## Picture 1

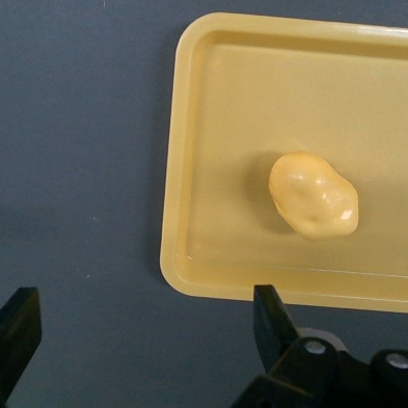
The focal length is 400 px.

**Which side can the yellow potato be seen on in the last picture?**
right

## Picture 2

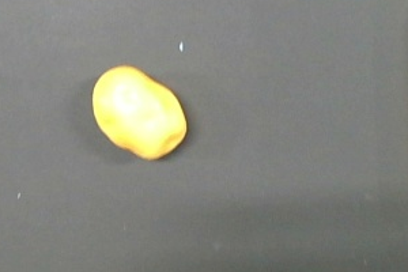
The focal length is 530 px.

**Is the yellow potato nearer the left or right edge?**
left

